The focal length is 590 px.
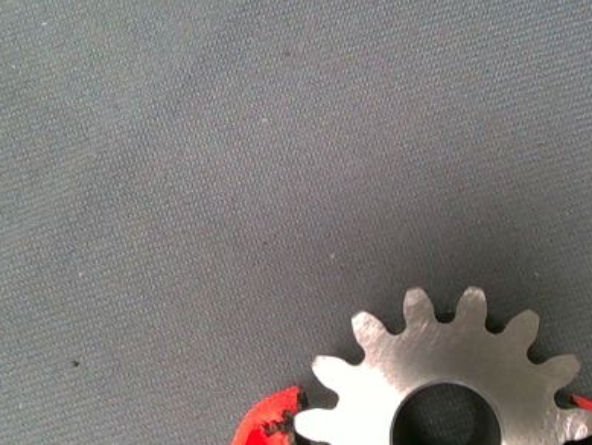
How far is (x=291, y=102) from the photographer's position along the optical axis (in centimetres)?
11.1

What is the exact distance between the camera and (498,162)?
10.3cm

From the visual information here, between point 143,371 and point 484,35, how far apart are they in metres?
0.086

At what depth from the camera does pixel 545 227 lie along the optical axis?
99mm

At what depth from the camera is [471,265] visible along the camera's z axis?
10.0cm

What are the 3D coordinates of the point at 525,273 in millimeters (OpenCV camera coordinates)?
(40, 9, 98)

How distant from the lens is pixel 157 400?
0.104 metres

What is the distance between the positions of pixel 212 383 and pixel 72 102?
5.7 centimetres

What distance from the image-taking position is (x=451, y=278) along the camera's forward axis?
10.0 centimetres

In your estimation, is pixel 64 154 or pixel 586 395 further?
pixel 64 154

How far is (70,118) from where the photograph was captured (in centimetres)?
11.6

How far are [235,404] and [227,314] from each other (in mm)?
15

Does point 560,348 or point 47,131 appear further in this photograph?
point 47,131

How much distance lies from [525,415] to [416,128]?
53 mm

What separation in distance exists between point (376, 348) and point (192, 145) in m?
0.052

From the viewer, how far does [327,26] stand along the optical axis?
112mm

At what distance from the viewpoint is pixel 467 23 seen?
10.8 cm

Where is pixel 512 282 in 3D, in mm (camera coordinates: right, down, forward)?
(37, 10, 98)

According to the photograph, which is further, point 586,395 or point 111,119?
point 111,119

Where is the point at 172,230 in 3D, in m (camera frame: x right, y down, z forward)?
(-0.022, 0.002, 0.110)
